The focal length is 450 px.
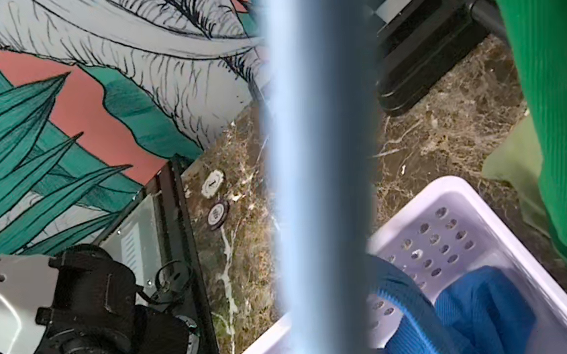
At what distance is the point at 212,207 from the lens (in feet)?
1.908

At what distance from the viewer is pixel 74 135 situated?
2.181 ft

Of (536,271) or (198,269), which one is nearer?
(536,271)

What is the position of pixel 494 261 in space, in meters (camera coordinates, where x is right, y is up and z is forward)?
(0.147, -0.055, 0.292)

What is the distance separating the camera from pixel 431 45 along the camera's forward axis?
40.9cm

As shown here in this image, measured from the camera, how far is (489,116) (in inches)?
14.27

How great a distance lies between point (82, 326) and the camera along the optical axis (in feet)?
1.238

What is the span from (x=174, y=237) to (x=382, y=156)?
31.3 centimetres

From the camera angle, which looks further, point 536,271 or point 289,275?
point 536,271

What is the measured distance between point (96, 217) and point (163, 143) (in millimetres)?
158

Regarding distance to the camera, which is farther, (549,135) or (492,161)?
(492,161)

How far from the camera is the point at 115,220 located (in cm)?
75.9

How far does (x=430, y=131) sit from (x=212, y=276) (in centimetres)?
28.2

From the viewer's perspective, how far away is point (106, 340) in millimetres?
396

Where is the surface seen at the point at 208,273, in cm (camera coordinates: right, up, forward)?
(-8.2, -10.4, 52.6)

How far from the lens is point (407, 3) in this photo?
1.513 ft

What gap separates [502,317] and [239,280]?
0.937 ft
